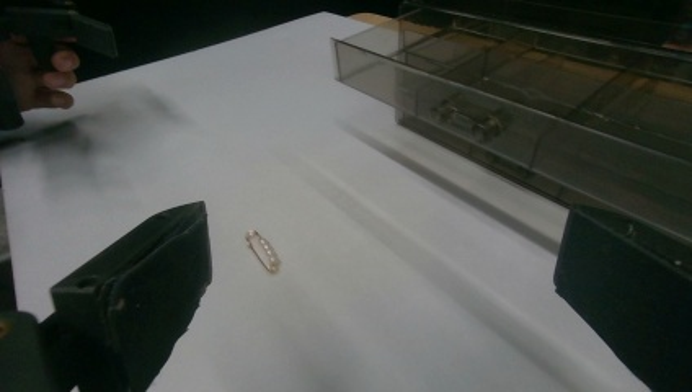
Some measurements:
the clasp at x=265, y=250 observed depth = 232 mm
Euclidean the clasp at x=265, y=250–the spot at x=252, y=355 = 69 mm
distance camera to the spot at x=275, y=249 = 234 mm
